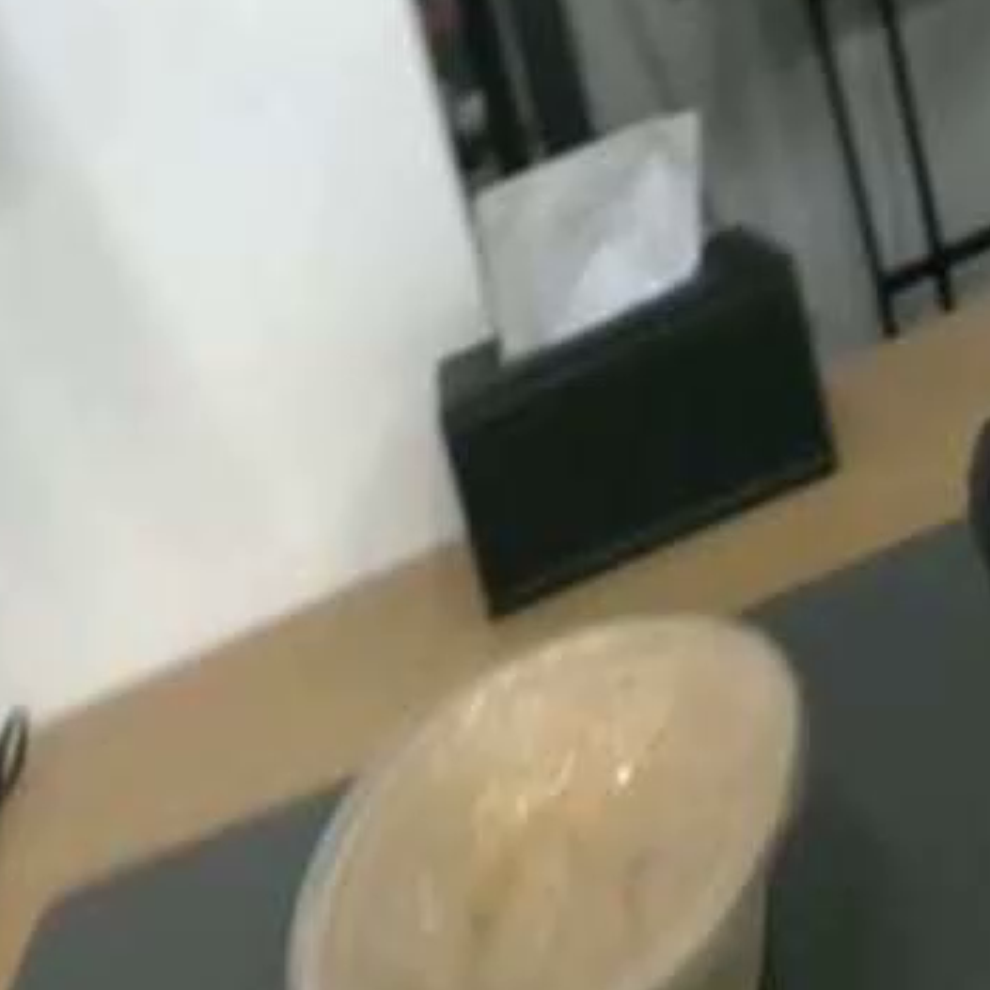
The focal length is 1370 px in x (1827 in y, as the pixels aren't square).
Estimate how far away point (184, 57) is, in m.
0.856
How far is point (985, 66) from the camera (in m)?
2.739
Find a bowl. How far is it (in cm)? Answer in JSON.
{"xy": [548, 892], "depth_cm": 44.9}
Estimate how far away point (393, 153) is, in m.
0.860
